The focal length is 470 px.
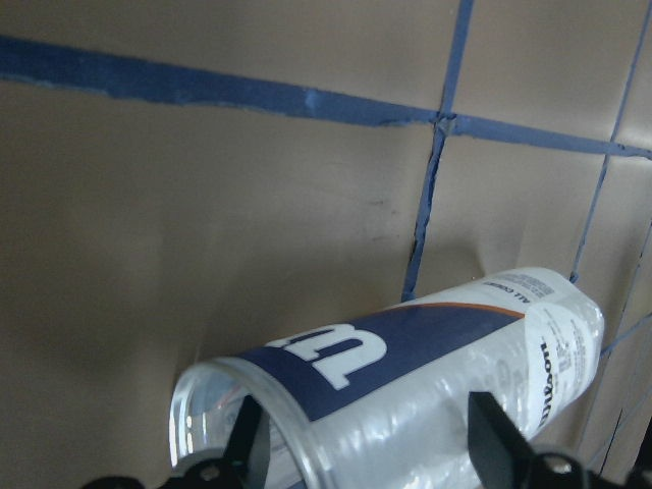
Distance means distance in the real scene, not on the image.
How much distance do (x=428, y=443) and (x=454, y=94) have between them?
0.15 meters

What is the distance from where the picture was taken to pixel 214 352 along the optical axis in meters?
0.17

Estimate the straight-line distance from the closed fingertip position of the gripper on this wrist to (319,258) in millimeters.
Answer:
62

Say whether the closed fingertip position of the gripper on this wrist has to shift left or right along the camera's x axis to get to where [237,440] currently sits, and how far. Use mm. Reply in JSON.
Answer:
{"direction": "left", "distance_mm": 36}

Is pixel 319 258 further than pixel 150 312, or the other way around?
pixel 319 258

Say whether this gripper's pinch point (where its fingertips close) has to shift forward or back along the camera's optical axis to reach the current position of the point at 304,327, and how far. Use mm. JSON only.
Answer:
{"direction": "forward", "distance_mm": 33}

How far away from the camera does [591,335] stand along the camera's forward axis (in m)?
0.23

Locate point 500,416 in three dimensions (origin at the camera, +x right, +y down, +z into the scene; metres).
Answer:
(0.049, 0.048, 0.133)

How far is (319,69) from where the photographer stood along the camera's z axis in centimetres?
16.1

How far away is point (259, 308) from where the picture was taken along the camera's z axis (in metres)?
0.17

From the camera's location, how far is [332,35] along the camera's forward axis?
0.527ft

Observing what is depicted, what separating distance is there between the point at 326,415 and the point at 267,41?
110 mm

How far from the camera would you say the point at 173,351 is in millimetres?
154

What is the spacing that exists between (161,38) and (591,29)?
284mm

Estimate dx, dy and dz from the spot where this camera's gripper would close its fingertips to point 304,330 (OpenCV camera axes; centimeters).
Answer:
(-2.3, -2.3, 3.4)

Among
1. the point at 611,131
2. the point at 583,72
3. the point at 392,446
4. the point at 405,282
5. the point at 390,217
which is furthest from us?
the point at 611,131

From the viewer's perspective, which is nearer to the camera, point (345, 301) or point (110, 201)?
point (110, 201)

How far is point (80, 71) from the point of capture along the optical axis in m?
0.11

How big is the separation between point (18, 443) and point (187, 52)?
116 millimetres

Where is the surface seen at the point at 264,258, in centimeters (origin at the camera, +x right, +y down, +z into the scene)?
(-2.3, 0.4, 16.9)

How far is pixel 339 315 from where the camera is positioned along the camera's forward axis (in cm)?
20.7

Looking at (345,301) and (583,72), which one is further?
(583,72)

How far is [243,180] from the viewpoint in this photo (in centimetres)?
15.3

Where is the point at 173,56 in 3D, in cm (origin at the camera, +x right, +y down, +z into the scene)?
(-4.2, -5.1, 12.7)

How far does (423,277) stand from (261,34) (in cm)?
14.8

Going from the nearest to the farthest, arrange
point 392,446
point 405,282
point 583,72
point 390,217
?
1. point 392,446
2. point 390,217
3. point 405,282
4. point 583,72

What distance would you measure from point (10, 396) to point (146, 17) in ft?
0.34
